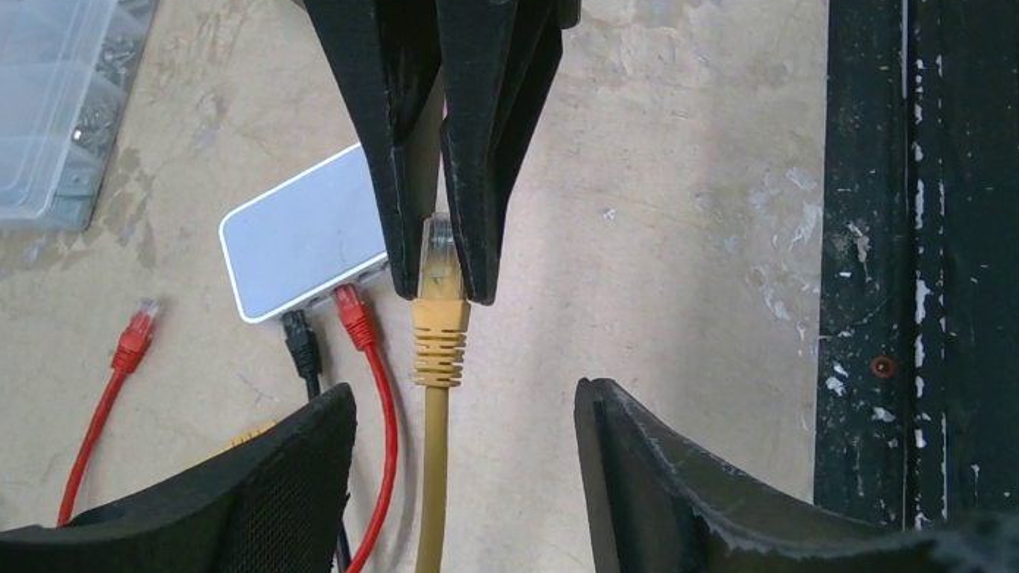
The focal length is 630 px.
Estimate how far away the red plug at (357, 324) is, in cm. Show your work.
Real span ≈ 3.5 cm
Edge pixels: (341, 286), (367, 348)
Apparent span = √((367 − 341)² + (348 − 286)²) = 67 px
Depth = focal length × real span ÷ apparent span = 630 × 3.5 ÷ 67 = 32.9 cm
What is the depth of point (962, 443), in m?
0.244
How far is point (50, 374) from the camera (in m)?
0.366
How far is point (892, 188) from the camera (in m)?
0.282
